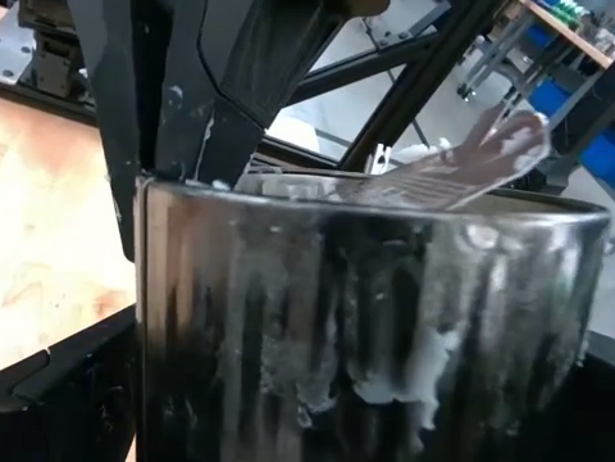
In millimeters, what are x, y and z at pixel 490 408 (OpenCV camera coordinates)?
(27, 26, 63)

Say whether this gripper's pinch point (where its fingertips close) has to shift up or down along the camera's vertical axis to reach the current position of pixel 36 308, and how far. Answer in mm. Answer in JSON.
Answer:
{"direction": "down", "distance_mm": 38}

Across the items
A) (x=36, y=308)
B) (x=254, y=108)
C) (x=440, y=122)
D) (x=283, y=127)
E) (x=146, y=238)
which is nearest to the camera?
(x=146, y=238)

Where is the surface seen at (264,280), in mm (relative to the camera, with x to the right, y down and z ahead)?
(-6, 7, 57)

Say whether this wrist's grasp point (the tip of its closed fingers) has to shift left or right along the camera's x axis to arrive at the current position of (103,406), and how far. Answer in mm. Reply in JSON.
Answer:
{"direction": "left", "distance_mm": 38}

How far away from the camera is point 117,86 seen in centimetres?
7.8

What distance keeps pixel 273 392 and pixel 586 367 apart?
2.07 inches

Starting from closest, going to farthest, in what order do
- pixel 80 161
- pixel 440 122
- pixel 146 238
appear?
pixel 146 238 < pixel 80 161 < pixel 440 122

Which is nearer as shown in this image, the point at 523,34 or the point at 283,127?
the point at 283,127

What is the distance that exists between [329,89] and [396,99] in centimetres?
8.2

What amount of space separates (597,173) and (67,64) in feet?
12.742

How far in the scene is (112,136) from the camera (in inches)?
3.22

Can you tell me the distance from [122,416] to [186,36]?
75 millimetres

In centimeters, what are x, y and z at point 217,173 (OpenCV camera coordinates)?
(-1.8, -1.2, 8.3)

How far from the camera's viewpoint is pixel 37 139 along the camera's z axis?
1.294 ft

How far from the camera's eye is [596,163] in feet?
11.126

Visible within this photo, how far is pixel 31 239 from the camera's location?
1.063 ft

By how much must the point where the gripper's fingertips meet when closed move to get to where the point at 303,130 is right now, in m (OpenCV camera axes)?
(-0.009, -0.178, 0.545)

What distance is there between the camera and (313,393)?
0.196 feet

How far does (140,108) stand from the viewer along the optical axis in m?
0.079

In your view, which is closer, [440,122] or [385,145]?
[385,145]

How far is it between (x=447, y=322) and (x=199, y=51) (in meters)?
0.061

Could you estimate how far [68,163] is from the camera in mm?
395

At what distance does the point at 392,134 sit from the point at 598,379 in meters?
0.469

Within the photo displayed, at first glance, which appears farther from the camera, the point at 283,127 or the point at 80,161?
the point at 283,127

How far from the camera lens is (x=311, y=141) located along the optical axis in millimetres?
641

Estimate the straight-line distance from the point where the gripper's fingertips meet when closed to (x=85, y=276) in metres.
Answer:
0.285
